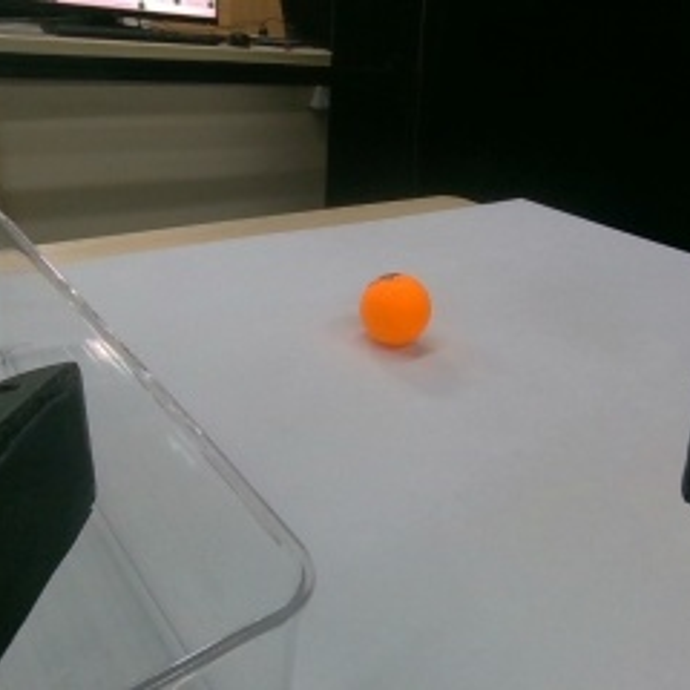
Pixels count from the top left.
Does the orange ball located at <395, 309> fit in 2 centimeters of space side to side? No
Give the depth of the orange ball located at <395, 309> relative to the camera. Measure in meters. 0.336 meters
